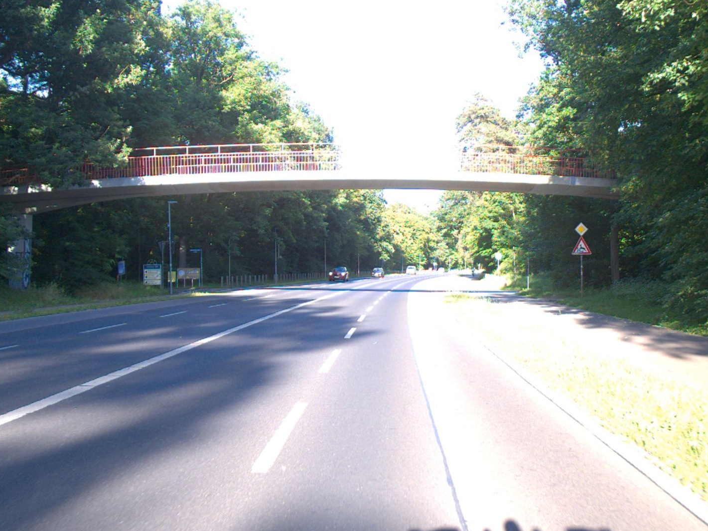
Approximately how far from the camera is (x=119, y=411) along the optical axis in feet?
28.6

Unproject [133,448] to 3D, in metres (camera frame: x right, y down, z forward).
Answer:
(-1.88, 1.49, 6.98)

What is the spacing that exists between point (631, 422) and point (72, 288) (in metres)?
39.2

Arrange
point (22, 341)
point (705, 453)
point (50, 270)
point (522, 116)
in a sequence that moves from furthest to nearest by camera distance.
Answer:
1. point (522, 116)
2. point (50, 270)
3. point (22, 341)
4. point (705, 453)

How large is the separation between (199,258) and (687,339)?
6220 cm

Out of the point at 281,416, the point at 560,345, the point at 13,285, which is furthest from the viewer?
the point at 13,285

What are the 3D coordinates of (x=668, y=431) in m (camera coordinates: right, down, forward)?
(3.05, 1.53, 7.63)

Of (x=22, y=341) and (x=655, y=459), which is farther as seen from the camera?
(x=22, y=341)

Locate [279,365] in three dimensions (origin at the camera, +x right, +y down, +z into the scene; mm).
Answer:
(-1168, 1512, 12791)

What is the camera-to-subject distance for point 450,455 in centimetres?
665

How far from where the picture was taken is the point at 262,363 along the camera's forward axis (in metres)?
13.0

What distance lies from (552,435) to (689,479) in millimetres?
1846

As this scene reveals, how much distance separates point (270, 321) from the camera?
23.3 meters

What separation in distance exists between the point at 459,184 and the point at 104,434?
110 feet

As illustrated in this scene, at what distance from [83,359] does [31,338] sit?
13.1ft

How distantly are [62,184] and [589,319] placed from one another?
24.3m

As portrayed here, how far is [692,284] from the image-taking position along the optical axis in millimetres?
19302

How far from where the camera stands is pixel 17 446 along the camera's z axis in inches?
280

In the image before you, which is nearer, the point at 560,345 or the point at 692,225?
the point at 560,345

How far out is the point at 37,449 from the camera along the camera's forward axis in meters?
7.00

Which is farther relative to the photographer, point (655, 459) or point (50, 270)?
point (50, 270)

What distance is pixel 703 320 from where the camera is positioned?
64.5ft

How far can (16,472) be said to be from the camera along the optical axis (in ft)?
20.3
